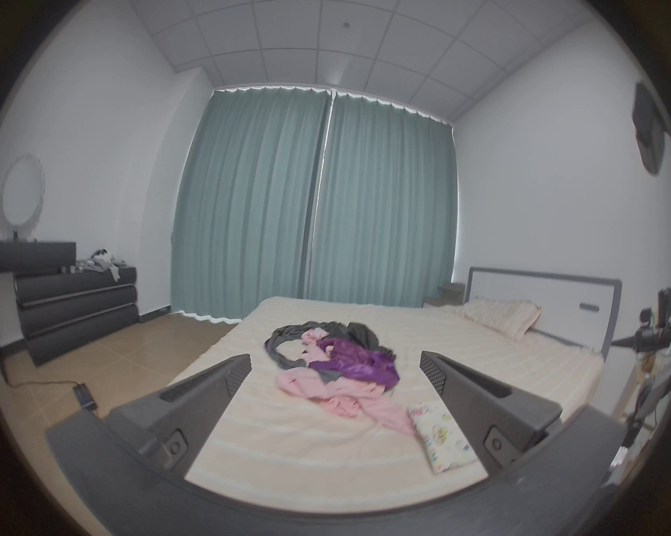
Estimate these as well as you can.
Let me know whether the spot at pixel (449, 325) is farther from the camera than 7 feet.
No.

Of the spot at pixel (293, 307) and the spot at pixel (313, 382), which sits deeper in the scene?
The spot at pixel (293, 307).

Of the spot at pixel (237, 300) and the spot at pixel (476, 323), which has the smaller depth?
The spot at pixel (476, 323).

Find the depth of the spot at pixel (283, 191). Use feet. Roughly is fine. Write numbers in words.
Six feet.

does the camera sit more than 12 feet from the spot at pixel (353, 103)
No.

